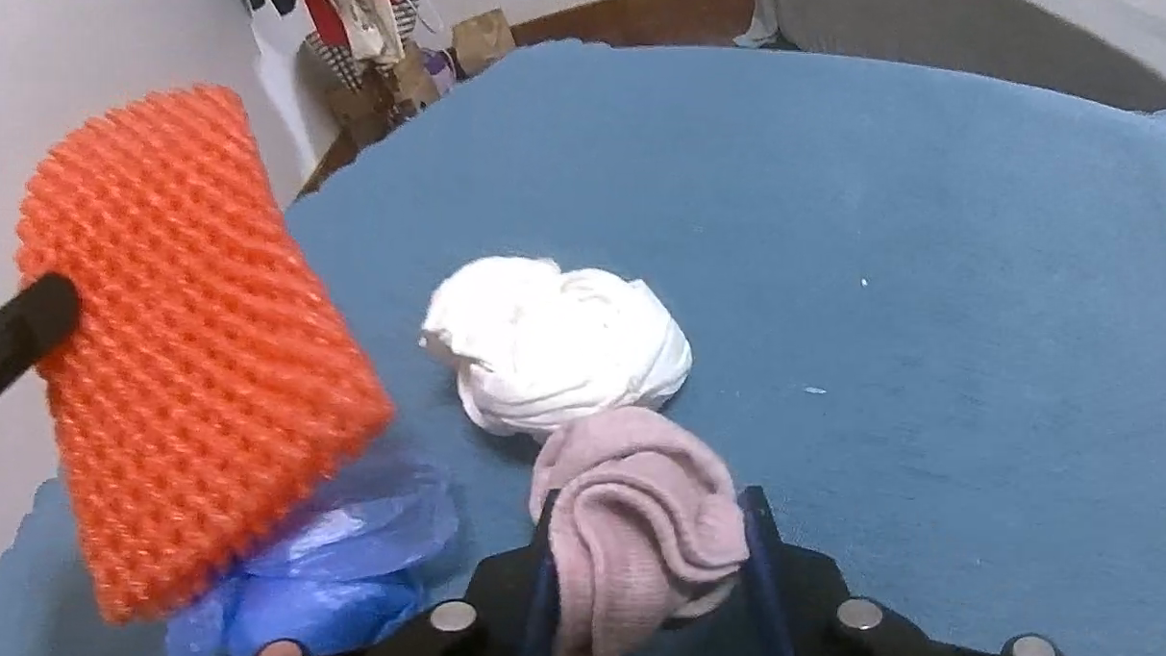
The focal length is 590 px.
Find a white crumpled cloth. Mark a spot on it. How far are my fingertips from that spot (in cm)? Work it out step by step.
Where the fingertips would meet: at (660, 514), depth ≈ 12.9 cm
White crumpled cloth: at (558, 342), depth ≈ 15.6 cm
Forward = object depth - fingertip depth = 15.6 - 12.9 = 2.7 cm
Right of the fingertips ≈ -2.7 cm
Down from the fingertips ≈ -3.9 cm
Total distance = sqrt(forward^2 + right^2 + down^2) = sqrt(2.7^2 + (-2.7)^2 + (-3.9)^2) = 5.5 cm
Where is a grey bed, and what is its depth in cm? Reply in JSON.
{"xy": [1087, 15], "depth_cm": 50.9}
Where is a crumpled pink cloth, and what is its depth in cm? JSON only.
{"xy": [635, 525], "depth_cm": 10.3}
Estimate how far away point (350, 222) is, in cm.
32.1
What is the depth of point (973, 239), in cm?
18.8
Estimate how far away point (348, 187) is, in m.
0.365
